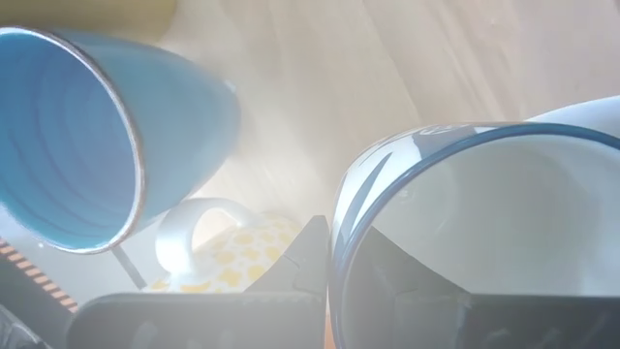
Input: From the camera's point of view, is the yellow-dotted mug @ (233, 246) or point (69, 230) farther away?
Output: the yellow-dotted mug @ (233, 246)
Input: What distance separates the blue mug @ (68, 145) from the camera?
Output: 14.8 centimeters
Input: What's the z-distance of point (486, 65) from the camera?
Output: 19.9 centimeters
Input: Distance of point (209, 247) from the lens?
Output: 15.5 centimeters
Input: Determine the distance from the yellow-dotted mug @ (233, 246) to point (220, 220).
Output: 7.7 centimeters
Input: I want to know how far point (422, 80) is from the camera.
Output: 21.1 centimeters
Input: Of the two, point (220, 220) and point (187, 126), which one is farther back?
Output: point (220, 220)
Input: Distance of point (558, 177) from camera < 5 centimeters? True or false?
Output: false
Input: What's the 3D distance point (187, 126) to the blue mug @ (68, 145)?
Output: 6.5 centimeters
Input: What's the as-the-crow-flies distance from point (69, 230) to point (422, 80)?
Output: 21.2 centimeters
